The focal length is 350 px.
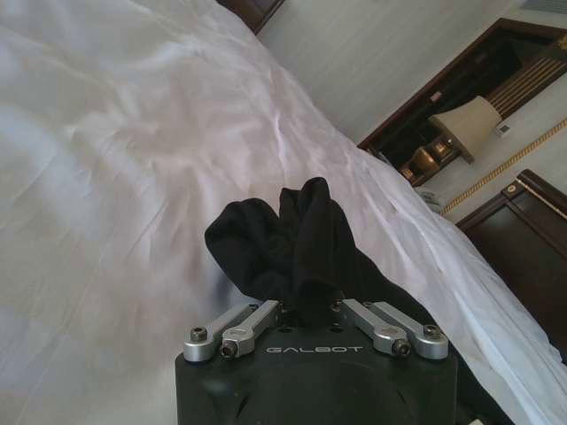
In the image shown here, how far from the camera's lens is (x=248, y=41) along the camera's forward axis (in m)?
1.075

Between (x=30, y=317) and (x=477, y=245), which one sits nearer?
(x=30, y=317)

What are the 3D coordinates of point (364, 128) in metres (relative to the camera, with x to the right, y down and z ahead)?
(0.827, -0.916, 3.632)

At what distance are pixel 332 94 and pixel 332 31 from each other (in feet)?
1.812

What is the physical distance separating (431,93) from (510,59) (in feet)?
2.302

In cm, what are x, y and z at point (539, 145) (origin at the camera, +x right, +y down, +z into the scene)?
(157.5, -44.2, 215.2)

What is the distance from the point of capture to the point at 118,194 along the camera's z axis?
9.24 inches

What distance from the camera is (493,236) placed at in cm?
205.4

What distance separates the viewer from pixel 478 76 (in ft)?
10.578

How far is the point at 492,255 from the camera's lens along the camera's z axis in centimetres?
200.9

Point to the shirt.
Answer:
(292, 243)

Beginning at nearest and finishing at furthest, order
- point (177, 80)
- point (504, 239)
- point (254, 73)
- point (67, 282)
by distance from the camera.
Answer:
point (67, 282) → point (177, 80) → point (254, 73) → point (504, 239)

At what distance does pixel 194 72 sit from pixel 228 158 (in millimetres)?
166

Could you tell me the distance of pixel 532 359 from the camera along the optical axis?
0.773m

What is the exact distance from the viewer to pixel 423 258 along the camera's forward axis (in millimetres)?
855

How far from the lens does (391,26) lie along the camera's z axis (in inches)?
122.57

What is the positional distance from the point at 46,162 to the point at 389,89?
11.914 ft

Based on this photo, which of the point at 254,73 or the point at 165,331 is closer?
the point at 165,331
